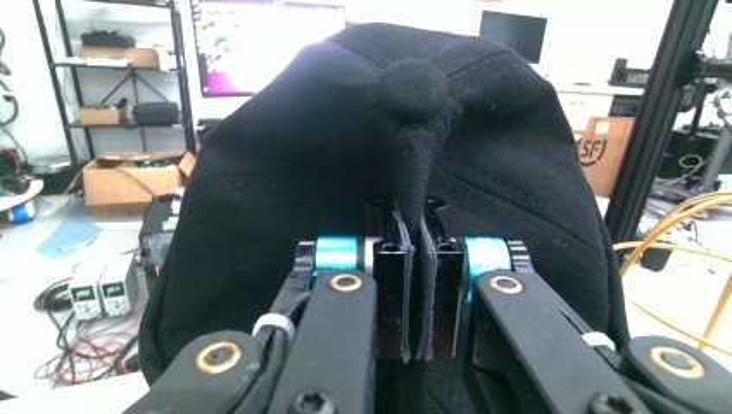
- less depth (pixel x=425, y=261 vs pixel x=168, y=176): pixel x=425, y=261
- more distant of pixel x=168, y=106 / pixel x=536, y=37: pixel x=536, y=37
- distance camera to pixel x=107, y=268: 1.41m
